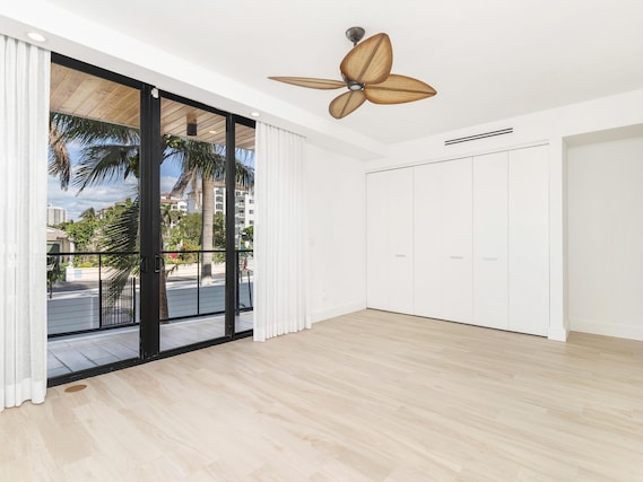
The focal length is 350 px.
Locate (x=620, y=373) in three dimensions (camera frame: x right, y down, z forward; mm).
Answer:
(2654, 1171, 3044)

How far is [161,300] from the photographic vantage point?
12.0 ft

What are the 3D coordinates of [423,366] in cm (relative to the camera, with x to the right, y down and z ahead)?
(95, 117, 323)

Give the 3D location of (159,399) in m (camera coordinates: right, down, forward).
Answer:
(-1.18, 1.16, 2.55)

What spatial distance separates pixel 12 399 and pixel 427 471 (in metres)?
2.74

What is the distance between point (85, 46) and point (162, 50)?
58 cm

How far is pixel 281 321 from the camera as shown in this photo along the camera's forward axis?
4307mm

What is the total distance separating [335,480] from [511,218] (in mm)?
3900

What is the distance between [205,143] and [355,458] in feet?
11.7

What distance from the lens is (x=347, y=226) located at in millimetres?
5605

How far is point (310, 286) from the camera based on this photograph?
487 cm

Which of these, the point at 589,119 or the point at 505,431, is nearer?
the point at 505,431

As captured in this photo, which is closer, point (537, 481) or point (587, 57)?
point (537, 481)

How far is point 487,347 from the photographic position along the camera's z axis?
3.81 meters

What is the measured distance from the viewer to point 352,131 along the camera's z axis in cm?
494

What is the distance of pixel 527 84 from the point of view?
11.4 ft

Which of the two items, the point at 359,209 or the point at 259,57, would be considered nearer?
the point at 259,57

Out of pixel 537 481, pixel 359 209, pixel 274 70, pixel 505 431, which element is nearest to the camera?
pixel 537 481

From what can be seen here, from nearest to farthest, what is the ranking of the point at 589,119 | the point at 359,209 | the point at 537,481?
the point at 537,481, the point at 589,119, the point at 359,209

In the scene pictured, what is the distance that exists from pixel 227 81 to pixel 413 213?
3.26 m

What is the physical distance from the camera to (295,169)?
4.50 metres

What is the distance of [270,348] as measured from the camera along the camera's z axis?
3.78 metres

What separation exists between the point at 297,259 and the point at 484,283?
253cm
